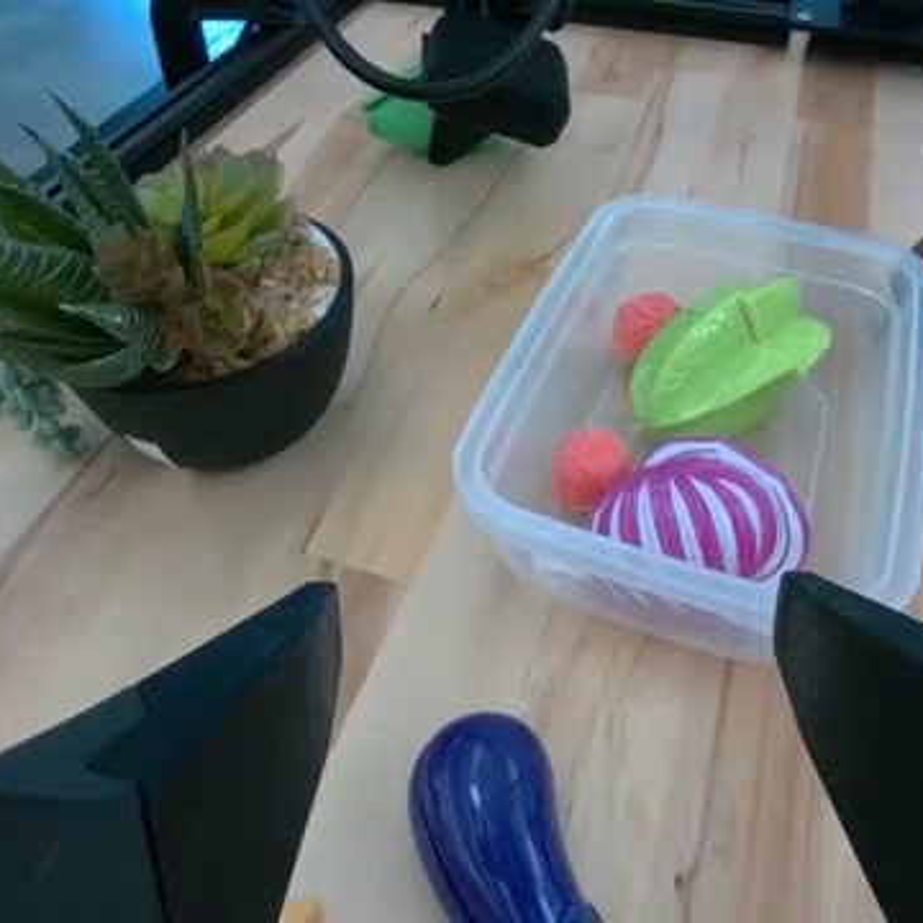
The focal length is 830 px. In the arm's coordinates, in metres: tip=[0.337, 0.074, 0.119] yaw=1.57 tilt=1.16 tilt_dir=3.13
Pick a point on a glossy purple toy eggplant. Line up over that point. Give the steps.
Glossy purple toy eggplant: at (483, 780)
Going straight down, the gripper lands at: (519, 892)
Offset right in the image ≈ -0.008 m
Offset up in the image ≈ 0.023 m
Image right, in the arm's axes = (cos(yaw), sin(yaw)) = (cos(1.57), sin(1.57)) = (0.001, 1.000)
Image up, in the arm's axes = (-sin(yaw), cos(yaw)) = (-1.000, 0.001)
Move = offset right × image right + offset up × image up = -0.008 × (0.001, 1.000) + 0.023 × (-1.000, 0.001) = (-0.023, -0.008) m
Goal = tip + move = (0.337, 0.074) + (-0.023, -0.008) = (0.314, 0.066) m
Distance to move = √((-0.023)² + (-0.008)²) = 0.024 m
Lined up to begin with (within 0.02 m)? 0.024 ≥ 0.02, so no
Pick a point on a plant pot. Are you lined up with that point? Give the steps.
Plant pot: at (216, 424)
Going straight down, the gripper lands at: (519, 892)
Offset right in the image ≈ -0.091 m
Offset up in the image ≈ 0.133 m
Image right, in the arm's axes = (cos(yaw), sin(yaw)) = (cos(1.57), sin(1.57)) = (0.001, 1.000)
Image up, in the arm's axes = (-sin(yaw), cos(yaw)) = (-1.000, 0.001)
Move = offset right × image right + offset up × image up = -0.091 × (0.001, 1.000) + 0.133 × (-1.000, 0.001) = (-0.133, -0.091) m
Goal = tip + move = (0.337, 0.074) + (-0.133, -0.091) = (0.204, -0.017) m
Distance to move = √((-0.133)² + (-0.091)²) = 0.161 m
Lined up (within 0.02 m)? 0.161 ≥ 0.02, so no
